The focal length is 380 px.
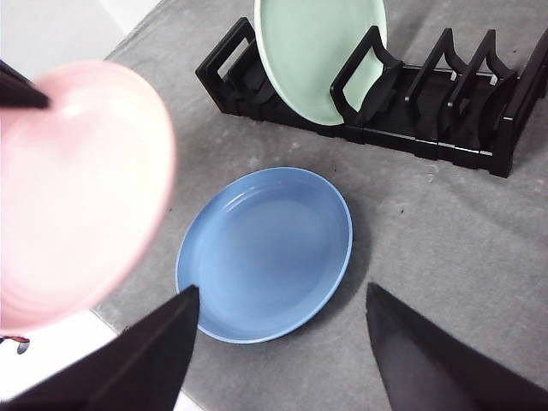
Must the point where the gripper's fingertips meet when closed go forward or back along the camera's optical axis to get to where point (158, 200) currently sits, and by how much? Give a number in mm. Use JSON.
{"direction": "forward", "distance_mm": 115}

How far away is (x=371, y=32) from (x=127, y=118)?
0.303 meters

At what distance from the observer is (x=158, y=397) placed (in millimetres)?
92

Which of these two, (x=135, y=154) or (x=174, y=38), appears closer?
(x=135, y=154)

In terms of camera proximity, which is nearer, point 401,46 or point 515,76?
point 515,76

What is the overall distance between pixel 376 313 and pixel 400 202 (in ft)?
0.995

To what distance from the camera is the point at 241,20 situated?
0.558 metres

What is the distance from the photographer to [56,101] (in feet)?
0.925

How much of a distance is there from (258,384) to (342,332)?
3.49 inches

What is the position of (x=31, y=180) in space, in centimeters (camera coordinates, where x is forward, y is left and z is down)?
(27.6, 17.8, -1.7)

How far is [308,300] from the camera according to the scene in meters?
0.359

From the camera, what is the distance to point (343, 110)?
43.4 cm

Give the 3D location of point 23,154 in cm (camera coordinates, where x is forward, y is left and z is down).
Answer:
(28.0, 18.6, -3.6)

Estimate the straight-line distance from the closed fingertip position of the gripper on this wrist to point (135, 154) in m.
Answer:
0.182

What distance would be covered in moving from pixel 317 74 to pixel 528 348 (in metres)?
0.327

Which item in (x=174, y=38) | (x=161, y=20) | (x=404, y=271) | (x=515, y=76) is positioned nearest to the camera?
(x=404, y=271)

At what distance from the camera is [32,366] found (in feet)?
1.502

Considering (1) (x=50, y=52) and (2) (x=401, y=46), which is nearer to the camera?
(2) (x=401, y=46)

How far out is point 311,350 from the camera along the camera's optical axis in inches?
13.62

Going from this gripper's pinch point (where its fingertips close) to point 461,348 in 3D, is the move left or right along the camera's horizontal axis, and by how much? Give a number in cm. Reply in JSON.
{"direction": "right", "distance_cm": 3.7}

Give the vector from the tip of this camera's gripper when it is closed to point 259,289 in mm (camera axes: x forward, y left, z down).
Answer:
(268, 23, 57)

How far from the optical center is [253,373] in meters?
0.354

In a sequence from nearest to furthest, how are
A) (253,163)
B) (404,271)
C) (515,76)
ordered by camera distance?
(404,271), (515,76), (253,163)

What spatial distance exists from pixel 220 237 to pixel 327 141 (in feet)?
0.575

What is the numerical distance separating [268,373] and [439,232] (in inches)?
8.01

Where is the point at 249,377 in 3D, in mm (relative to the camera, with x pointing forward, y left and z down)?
(355, 29, 158)

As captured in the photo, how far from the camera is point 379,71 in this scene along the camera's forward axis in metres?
0.471
